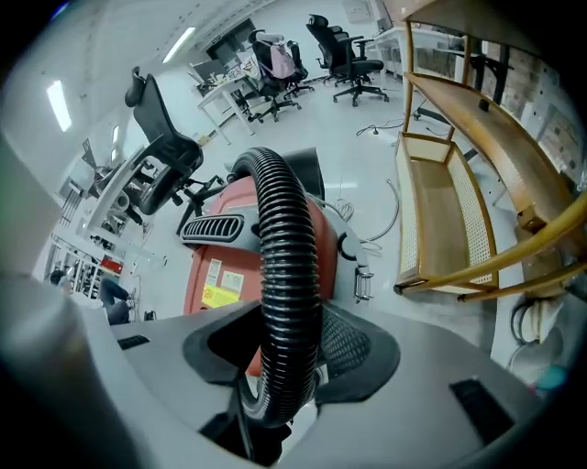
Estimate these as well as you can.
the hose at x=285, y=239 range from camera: 8 cm
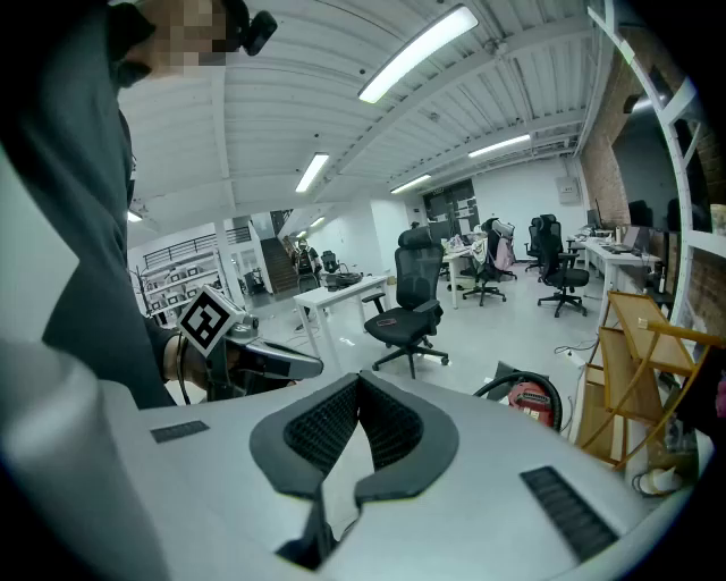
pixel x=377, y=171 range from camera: 367 cm
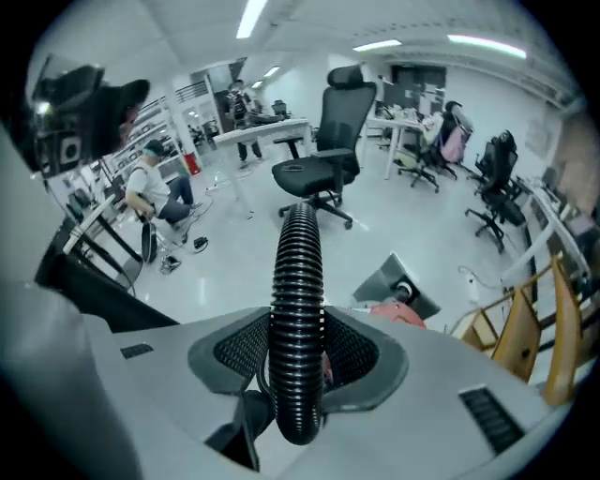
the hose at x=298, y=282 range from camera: 10 cm
